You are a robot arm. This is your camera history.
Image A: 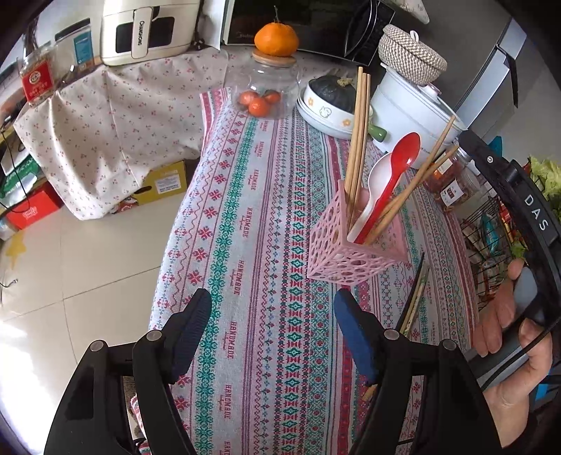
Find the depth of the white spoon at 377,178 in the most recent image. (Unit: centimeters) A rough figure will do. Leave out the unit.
20
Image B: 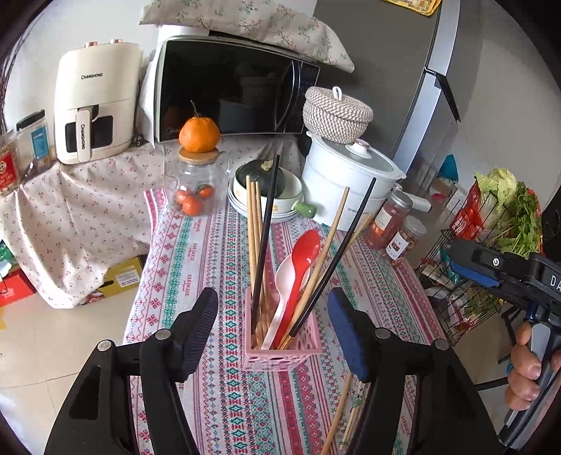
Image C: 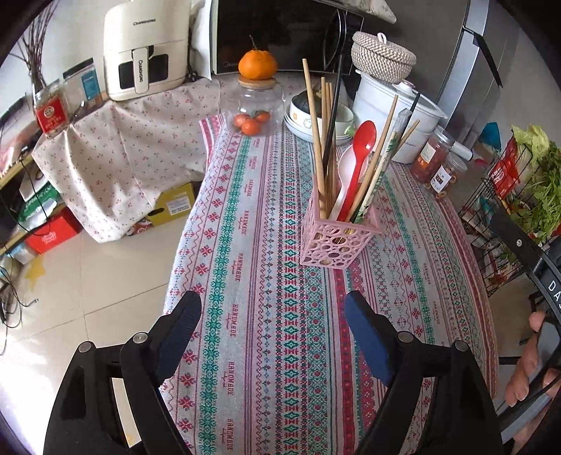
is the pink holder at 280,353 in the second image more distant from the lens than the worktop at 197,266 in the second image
No.
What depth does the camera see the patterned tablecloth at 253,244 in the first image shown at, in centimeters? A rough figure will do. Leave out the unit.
26
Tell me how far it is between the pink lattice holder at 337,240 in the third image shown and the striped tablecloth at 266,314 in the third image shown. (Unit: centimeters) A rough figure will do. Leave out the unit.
12
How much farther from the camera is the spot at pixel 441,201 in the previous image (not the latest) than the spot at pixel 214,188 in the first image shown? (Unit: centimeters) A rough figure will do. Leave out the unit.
179
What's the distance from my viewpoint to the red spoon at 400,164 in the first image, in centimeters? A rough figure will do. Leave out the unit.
18
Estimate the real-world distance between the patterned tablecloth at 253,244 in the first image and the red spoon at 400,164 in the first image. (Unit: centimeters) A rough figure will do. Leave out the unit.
19
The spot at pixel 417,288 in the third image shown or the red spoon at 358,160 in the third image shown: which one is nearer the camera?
red spoon at 358,160 in the third image shown
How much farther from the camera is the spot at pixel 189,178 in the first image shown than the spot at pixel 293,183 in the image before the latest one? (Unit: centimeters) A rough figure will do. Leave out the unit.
11
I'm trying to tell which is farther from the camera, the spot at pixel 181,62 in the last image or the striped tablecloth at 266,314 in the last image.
spot at pixel 181,62 in the last image
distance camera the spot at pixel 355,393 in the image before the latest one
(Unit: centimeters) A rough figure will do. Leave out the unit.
24
